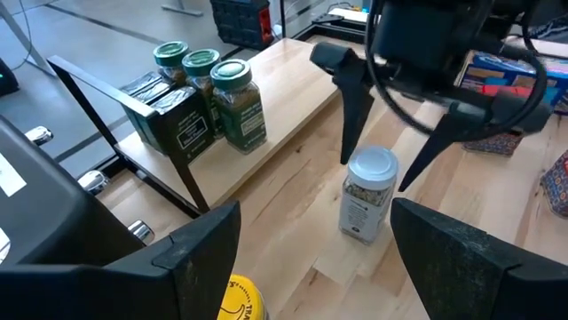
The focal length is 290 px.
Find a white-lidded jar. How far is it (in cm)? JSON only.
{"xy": [369, 181], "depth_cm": 25.1}
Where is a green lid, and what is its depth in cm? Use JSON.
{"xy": [170, 52], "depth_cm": 35.3}
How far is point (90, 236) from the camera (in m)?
0.187
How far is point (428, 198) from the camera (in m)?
0.361
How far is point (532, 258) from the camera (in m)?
0.061
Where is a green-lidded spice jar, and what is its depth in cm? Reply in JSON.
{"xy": [235, 92], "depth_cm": 31.6}
